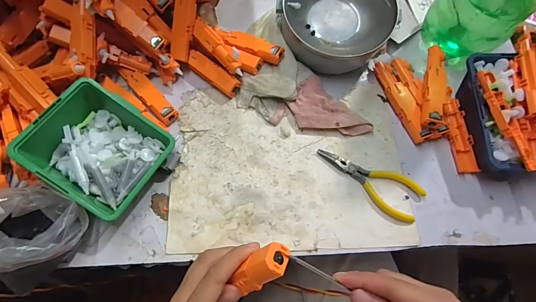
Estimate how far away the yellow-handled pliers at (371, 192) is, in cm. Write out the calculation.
Opposite edges: (317, 150), (414, 222)
Physical span parallel to the image plane ≈ 14.5 cm
Span in pixels = √((414 - 317)² + (222 - 150)²) = 121 px
Focal length ≈ 320 px
Depth = focal length · physical span / span in pixels = 320 · 14.5 / 121 = 38.3 cm
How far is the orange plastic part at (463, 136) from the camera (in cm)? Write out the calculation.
Opposite edges: (449, 98), (470, 174)
Physical span parallel to the image plane ≈ 10.2 cm
Span in pixels = √((470 - 449)² + (174 - 98)²) = 79 px
Depth = focal length · physical span / span in pixels = 320 · 10.2 / 79 = 41.3 cm
